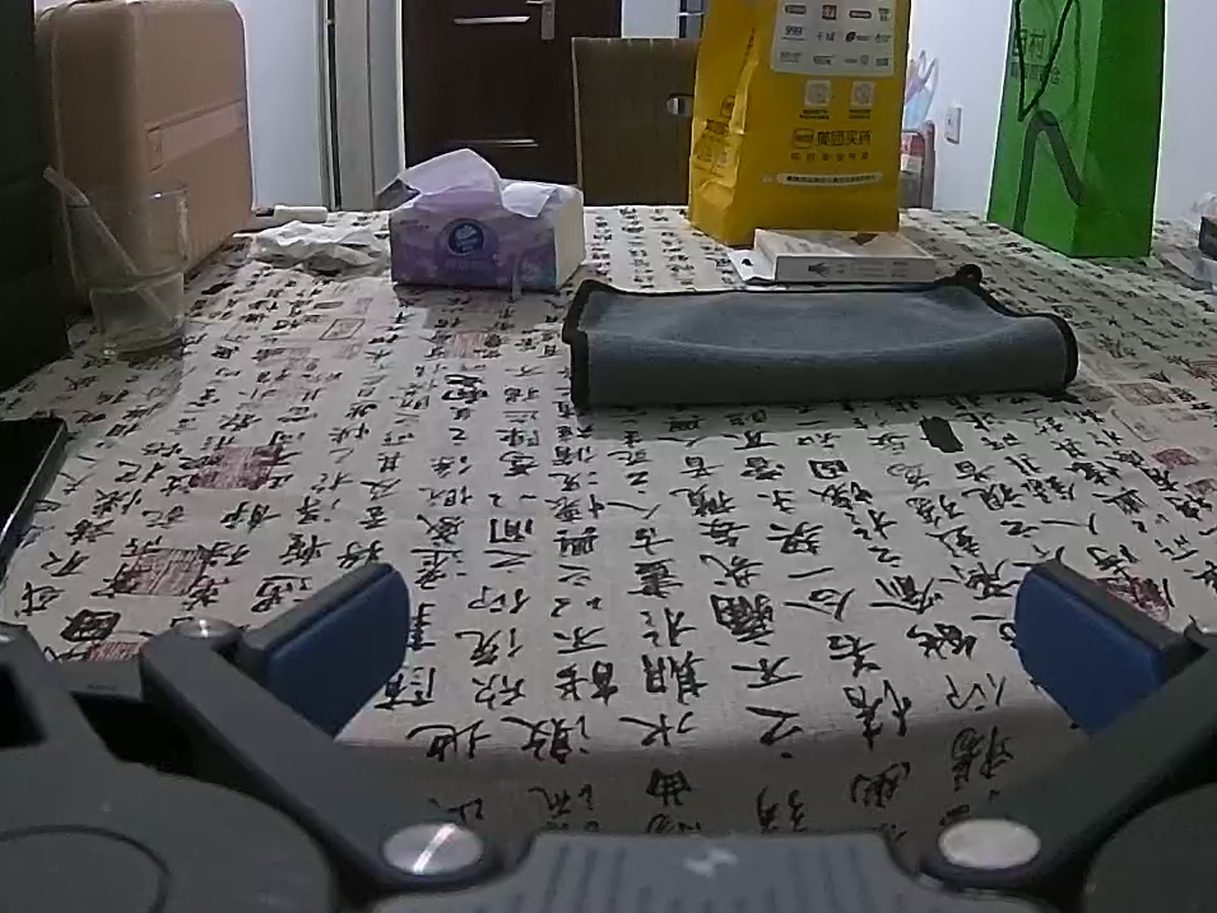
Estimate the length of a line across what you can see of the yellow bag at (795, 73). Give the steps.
Actual size ≈ 19.1 cm
Edges: (699, 68), (903, 80)
Size in the image = √((903 − 699)² + (80 − 68)²) = 204 px
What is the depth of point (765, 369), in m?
0.507
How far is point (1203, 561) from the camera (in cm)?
35.8
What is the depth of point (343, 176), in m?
4.091
